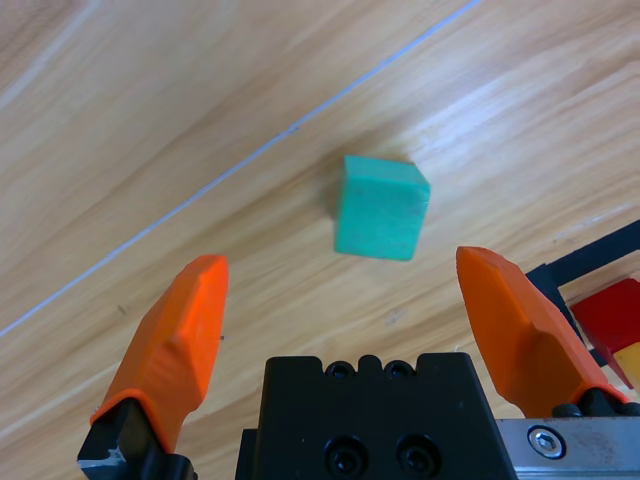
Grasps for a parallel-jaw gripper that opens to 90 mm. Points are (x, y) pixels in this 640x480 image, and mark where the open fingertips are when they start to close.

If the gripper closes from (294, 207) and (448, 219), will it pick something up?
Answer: Yes

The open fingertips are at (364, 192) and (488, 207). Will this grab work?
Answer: No

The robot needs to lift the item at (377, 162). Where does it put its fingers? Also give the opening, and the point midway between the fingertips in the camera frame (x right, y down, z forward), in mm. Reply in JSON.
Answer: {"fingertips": [[317, 190], [432, 206]], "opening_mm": 64, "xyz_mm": [31, -24, 216]}

